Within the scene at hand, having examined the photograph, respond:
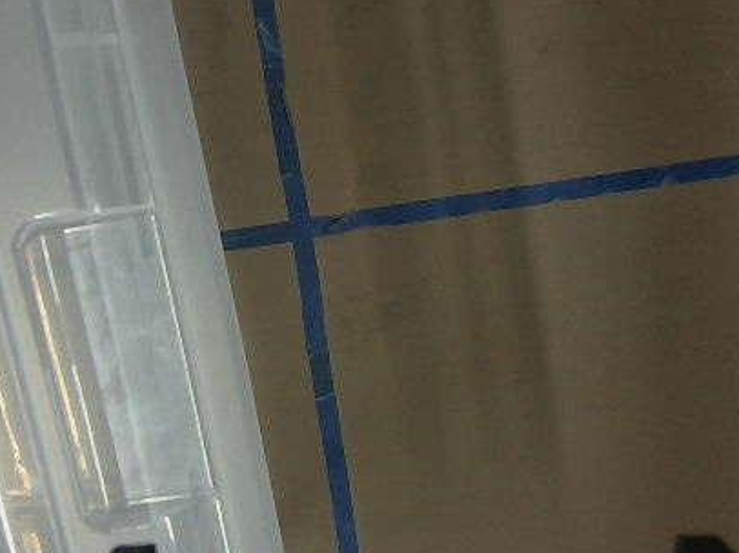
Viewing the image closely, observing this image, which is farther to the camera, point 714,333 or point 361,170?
point 714,333

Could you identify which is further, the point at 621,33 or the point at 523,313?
the point at 523,313

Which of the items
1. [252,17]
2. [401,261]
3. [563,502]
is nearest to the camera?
[252,17]

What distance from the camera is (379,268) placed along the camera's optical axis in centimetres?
40.4

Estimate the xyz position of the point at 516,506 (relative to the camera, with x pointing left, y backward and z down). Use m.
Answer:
(-0.075, -0.435, 0.117)

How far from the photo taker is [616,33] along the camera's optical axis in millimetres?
387

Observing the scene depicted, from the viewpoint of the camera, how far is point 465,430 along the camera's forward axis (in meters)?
0.42

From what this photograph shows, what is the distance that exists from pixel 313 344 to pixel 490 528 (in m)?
0.13

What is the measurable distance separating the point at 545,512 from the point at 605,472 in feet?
0.12

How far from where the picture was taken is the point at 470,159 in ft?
1.30

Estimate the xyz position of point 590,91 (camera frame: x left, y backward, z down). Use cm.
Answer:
(-10.3, -39.2, -8.6)

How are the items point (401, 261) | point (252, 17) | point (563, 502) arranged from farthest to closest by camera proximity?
1. point (563, 502)
2. point (401, 261)
3. point (252, 17)

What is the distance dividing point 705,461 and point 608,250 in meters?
0.12

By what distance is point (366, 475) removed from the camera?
1.400 ft

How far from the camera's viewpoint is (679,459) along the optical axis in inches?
17.09

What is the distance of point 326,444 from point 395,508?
0.05 metres

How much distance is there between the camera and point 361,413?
420 millimetres

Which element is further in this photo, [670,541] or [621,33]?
[670,541]

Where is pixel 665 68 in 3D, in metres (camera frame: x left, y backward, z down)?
(-0.138, -0.391, -0.097)

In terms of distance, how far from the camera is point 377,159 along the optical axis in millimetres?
393

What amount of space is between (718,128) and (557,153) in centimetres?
7.7

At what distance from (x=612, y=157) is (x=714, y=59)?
0.06 metres

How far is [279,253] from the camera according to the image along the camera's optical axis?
15.75 inches
